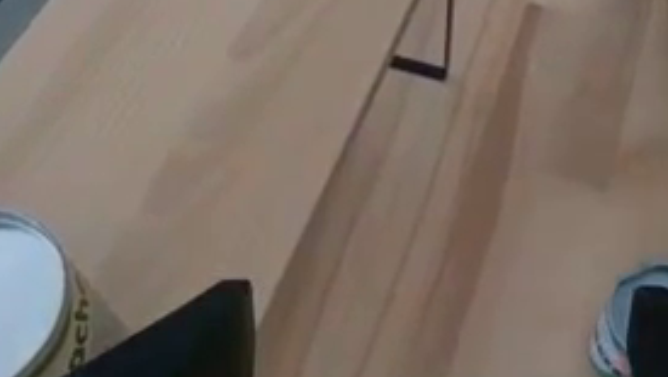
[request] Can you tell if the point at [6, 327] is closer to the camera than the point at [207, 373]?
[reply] Nope.
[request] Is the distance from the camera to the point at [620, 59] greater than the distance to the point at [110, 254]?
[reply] Yep.
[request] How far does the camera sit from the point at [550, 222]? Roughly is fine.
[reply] Depth: 516 millimetres.
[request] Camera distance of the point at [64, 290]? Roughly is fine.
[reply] 249 millimetres, roughly.
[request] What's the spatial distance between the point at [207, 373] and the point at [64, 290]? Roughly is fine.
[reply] My estimate is 179 millimetres.
